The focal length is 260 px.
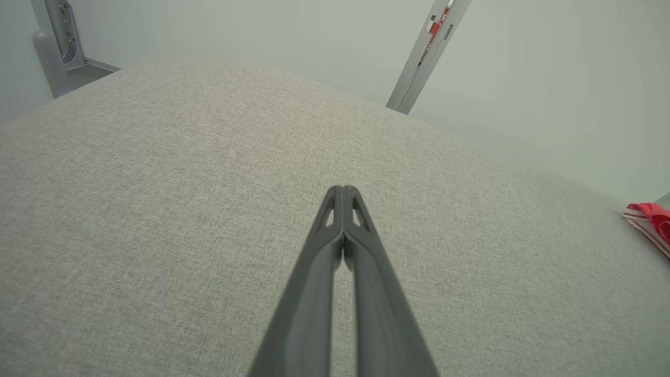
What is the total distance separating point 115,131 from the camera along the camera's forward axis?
0.726 feet

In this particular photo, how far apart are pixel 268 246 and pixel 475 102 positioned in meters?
0.740

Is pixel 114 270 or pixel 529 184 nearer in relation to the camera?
pixel 114 270

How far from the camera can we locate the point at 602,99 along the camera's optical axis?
653mm

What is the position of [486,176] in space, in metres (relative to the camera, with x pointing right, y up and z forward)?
(0.208, 0.005, 0.348)

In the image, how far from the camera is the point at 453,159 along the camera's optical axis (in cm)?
35.4

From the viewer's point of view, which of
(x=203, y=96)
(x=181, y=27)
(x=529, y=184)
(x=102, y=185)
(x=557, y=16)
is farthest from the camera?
(x=181, y=27)

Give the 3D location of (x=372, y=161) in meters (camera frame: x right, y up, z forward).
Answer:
(0.043, 0.022, 0.291)

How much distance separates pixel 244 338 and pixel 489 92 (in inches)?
31.39

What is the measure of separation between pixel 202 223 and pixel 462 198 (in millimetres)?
266

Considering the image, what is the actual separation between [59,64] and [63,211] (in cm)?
68.3

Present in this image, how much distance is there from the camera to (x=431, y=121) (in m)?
0.766

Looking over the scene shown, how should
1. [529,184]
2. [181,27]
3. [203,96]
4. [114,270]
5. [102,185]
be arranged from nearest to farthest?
[114,270]
[102,185]
[203,96]
[529,184]
[181,27]

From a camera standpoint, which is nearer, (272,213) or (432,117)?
(272,213)

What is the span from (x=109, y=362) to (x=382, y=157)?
0.276 metres

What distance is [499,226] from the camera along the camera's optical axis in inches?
10.72

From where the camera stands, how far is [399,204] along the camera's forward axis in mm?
252

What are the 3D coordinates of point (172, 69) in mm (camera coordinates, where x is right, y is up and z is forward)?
(-216, 146, 333)

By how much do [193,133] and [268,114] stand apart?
0.290ft

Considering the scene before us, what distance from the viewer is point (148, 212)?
176mm

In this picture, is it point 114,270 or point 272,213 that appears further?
point 272,213

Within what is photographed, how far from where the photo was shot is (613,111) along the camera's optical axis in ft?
2.192

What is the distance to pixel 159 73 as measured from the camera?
0.318m
